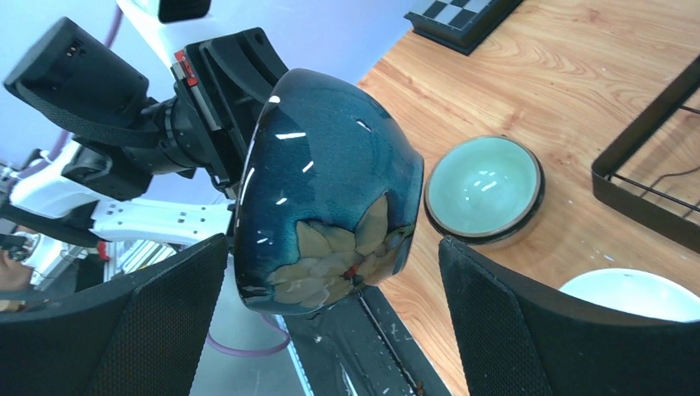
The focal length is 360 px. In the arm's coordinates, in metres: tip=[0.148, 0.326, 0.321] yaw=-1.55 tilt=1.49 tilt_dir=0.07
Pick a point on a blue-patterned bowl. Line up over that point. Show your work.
Blue-patterned bowl: pixel (331, 183)
Where the gripper would land: (506, 358)
Error right in the picture ≈ 0.018 m, ignoring height (the point only appears left of the landing spot because of the viewpoint)
Error up in the picture ≈ 0.008 m
Picture right, in the arm's axes = (cos(yaw), sin(yaw)) = (cos(-1.55), sin(-1.55)) = (0.021, -1.000)
Picture up, in the arm's axes = (-sin(yaw), cos(yaw)) = (1.000, 0.021)
Move = error right · picture right + error up · picture up = 0.018 · (0.021, -1.000) + 0.008 · (1.000, 0.021) = (0.008, -0.018) m
Target = tip + move = (0.148, 0.326) + (0.008, -0.018) = (0.156, 0.308) m
Length of the move = √(0.008² + (-0.018)²) = 0.01970 m
Already lined up (within 0.02 m)? 0.01970 < 0.02, so yes
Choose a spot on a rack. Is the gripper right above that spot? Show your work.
Rack: pixel (645, 169)
Where the gripper would land: (506, 358)
Error right in the picture ≈ 0.179 m
Error up in the picture ≈ 0.161 m
Picture right, in the arm's axes = (cos(yaw), sin(yaw)) = (cos(-1.55), sin(-1.55)) = (0.021, -1.000)
Picture up, in the arm's axes = (-sin(yaw), cos(yaw)) = (1.000, 0.021)
Move = error right · picture right + error up · picture up = 0.179 · (0.021, -1.000) + 0.161 · (1.000, 0.021) = (0.165, -0.176) m
Target = tip + move = (0.148, 0.326) + (0.165, -0.176) = (0.313, 0.150) m
Length of the move = √(0.165² + (-0.176)²) = 0.241 m
Lined up (within 0.02 m)? 0.241 ≥ 0.02, so no
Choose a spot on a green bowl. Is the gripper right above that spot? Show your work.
Green bowl: pixel (484, 183)
Where the gripper would land: (506, 358)
Error right in the picture ≈ 0.030 m, ignoring height (the point only appears left of the landing spot because of the viewpoint)
Error up in the picture ≈ 0.181 m
Picture right, in the arm's axes = (cos(yaw), sin(yaw)) = (cos(-1.55), sin(-1.55)) = (0.021, -1.000)
Picture up, in the arm's axes = (-sin(yaw), cos(yaw)) = (1.000, 0.021)
Move = error right · picture right + error up · picture up = 0.030 · (0.021, -1.000) + 0.181 · (1.000, 0.021) = (0.182, -0.026) m
Target = tip + move = (0.148, 0.326) + (0.182, -0.026) = (0.330, 0.300) m
Length of the move = √(0.182² + (-0.026)²) = 0.184 m
Lined up (within 0.02 m)? 0.184 ≥ 0.02, so no
